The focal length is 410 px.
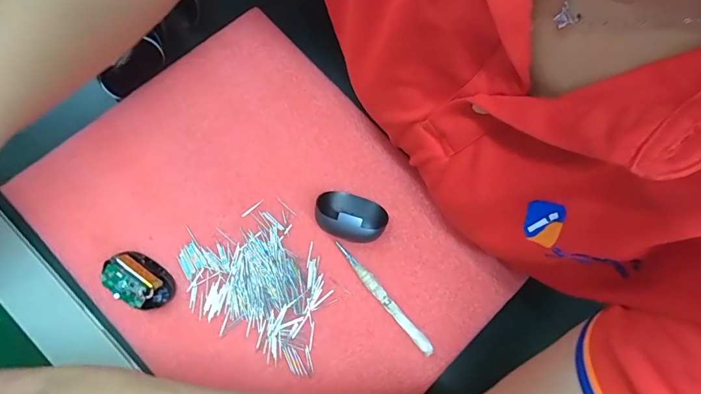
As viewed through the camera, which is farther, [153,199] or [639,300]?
[153,199]

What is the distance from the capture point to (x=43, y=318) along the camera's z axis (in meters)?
0.327

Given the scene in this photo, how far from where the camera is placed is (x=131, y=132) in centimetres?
34.7

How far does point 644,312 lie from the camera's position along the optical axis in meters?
0.189

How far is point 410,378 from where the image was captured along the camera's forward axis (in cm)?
31.7

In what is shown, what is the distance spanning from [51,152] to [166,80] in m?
0.110

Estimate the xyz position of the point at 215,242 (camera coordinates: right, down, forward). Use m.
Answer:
(-0.109, 0.036, 0.331)

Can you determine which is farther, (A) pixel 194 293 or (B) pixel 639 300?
(A) pixel 194 293

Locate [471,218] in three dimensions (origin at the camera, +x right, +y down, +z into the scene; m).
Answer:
(0.079, 0.014, 0.266)

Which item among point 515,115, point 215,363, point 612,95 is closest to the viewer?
point 612,95

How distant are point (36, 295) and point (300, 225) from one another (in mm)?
215

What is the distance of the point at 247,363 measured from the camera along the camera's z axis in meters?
0.314

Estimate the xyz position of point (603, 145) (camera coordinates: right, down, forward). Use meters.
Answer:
(0.107, -0.022, 0.174)

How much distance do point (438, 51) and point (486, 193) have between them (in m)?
0.090

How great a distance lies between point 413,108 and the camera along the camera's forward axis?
0.270m

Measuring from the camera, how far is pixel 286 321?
319mm

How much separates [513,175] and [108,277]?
0.282m

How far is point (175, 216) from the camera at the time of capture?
33.4cm

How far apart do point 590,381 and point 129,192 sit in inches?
13.46

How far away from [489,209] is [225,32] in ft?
0.934

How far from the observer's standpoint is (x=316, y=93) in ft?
1.214

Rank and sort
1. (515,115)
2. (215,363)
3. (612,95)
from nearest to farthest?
(612,95) < (515,115) < (215,363)
